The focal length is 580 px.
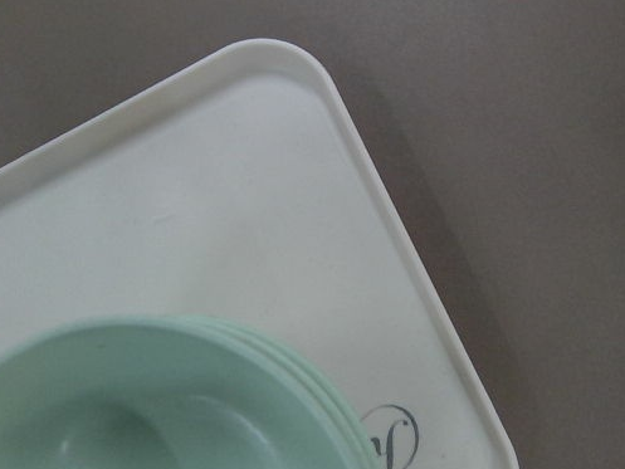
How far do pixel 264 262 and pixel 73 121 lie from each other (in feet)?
0.36

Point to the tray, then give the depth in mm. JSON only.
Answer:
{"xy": [240, 206], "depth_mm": 246}

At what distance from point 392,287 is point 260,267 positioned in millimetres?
55

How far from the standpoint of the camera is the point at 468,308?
22.6 centimetres

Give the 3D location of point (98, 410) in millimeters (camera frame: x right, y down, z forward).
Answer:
(-78, 64, 212)

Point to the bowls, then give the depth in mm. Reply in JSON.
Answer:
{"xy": [152, 446], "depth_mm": 216}

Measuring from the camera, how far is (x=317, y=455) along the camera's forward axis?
0.20 metres

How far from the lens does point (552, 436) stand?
0.707 feet

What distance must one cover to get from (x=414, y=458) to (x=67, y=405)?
130mm

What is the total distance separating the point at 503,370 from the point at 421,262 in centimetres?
5.2

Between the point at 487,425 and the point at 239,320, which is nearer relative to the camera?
the point at 487,425

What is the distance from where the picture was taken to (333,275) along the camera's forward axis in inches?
9.27

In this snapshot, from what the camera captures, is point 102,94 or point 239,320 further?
point 102,94

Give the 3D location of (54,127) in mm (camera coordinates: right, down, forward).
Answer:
(-116, -48, 268)

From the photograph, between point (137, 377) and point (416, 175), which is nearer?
point (137, 377)

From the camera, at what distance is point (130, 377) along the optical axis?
0.21 metres

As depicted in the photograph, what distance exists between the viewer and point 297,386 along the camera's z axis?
209 mm

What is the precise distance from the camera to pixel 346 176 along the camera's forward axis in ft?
0.78

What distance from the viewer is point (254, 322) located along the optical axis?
0.786 ft
